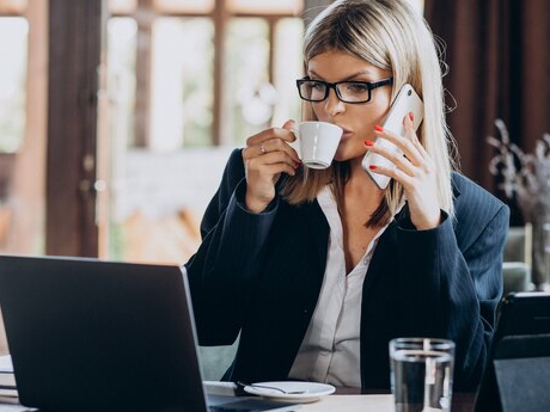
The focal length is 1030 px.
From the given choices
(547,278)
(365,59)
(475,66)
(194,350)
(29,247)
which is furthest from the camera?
(29,247)

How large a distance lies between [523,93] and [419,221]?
236 cm

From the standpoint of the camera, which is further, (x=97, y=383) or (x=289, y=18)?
(x=289, y=18)

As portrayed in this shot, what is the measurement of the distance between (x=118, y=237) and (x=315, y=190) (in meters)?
2.78

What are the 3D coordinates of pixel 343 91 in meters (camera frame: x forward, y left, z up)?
(1.84, -0.12, 0.20)

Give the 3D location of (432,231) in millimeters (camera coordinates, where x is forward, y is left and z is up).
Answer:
(1704, -258, -41)

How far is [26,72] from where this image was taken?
4.66 meters

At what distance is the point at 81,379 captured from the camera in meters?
1.27

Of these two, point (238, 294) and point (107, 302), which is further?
point (238, 294)

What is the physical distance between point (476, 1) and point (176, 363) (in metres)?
3.06

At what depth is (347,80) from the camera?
6.05 feet

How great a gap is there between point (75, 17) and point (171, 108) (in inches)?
22.8

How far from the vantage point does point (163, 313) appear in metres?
1.18

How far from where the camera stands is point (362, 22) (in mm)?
1866

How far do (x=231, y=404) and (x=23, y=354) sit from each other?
0.93 ft

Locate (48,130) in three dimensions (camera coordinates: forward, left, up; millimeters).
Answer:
(4596, 1016, 338)

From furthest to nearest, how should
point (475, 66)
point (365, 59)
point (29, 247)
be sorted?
point (29, 247) > point (475, 66) > point (365, 59)

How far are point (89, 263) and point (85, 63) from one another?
3.43 m

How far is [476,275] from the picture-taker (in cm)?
186

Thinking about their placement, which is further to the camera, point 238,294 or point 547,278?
point 547,278

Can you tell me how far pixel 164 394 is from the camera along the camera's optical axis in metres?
1.21

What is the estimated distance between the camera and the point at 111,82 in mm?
4537

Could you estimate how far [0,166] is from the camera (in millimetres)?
4696
